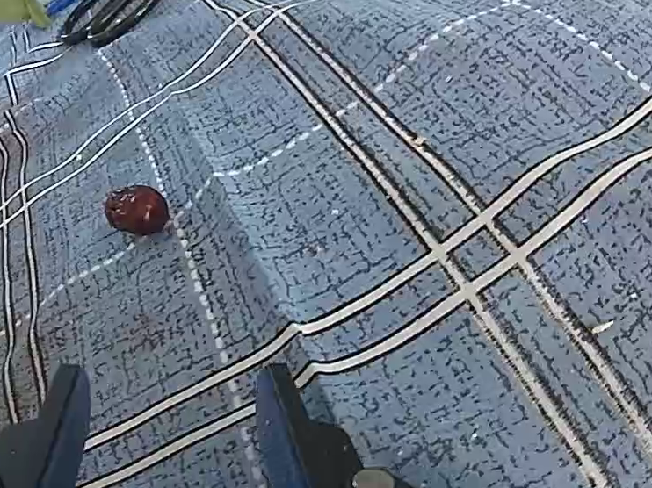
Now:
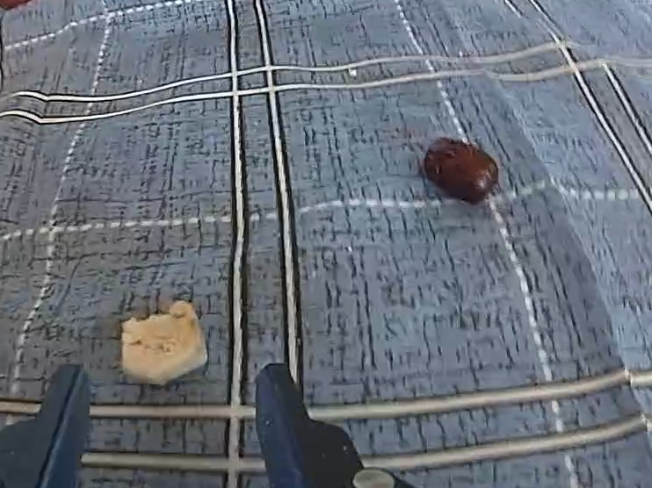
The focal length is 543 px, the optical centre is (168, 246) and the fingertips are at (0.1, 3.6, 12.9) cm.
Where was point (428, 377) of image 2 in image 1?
[129, 401]
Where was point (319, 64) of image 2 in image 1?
[57, 163]
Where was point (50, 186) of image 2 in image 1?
out of view
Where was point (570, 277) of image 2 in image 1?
[236, 258]
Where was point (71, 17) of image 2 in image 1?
out of view
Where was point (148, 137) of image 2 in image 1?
out of view
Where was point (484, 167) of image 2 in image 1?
[146, 201]
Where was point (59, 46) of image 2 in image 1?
out of view
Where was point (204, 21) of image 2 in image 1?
out of view
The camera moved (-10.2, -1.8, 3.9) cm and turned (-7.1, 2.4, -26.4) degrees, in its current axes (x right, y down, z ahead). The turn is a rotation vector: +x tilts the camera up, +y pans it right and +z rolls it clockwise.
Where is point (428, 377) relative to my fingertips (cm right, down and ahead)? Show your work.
Match in image 1: (129, 401)
Lens distortion: too large to triangulate
Depth by eye ~ 12.7 cm
Right of the camera ~ 6.8 cm
Down from the camera ~ 3.4 cm
Offset = (right, down, depth) - fingertips = (6.8, 3.4, 12.7) - (0.1, 3.6, 12.9) = (6.7, -0.2, -0.2) cm
Between the fingers? no
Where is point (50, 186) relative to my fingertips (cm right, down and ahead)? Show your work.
Match in image 1: out of view, so can't triangulate
Depth by eye ~ 21.2 cm
Right of the camera = (x - centre x) * depth / focal length = (50 - 168) * 21.2 / 543 = -4.6 cm
Down from the camera = (y - centre y) * depth / focal length = (186 - 246) * 21.2 / 543 = -2.3 cm
Offset = (right, down, depth) - fingertips = (-4.6, -2.3, 21.2) - (0.1, 3.6, 12.9) = (-4.7, -5.9, 8.3) cm
Between the fingers? no
